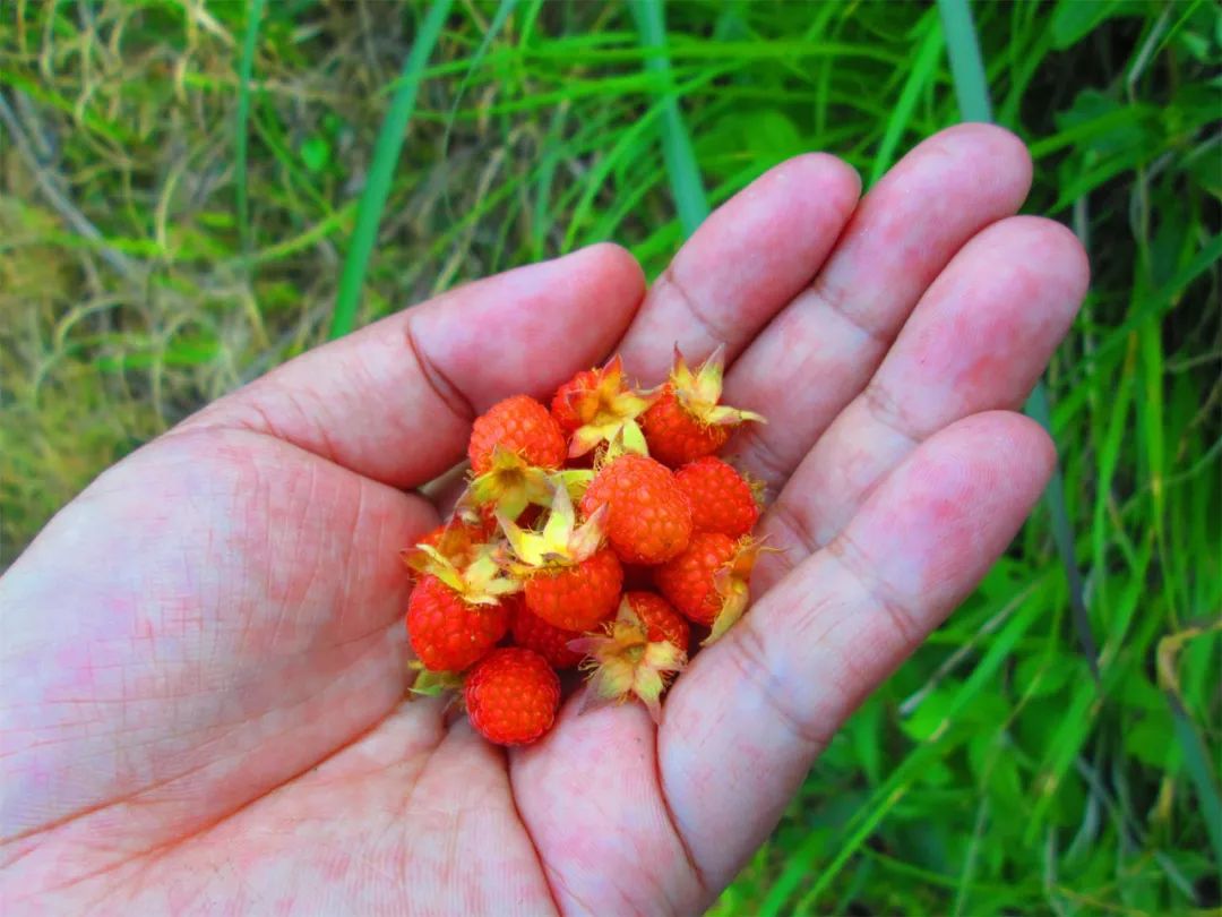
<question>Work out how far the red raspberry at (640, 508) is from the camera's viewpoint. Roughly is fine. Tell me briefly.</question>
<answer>17cm, roughly.</answer>
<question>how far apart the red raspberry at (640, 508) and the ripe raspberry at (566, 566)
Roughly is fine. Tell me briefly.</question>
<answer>1cm</answer>
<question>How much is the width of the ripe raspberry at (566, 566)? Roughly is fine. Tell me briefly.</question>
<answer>roughly 1cm</answer>
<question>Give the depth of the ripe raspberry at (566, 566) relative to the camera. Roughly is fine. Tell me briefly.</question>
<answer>Approximately 17cm.</answer>
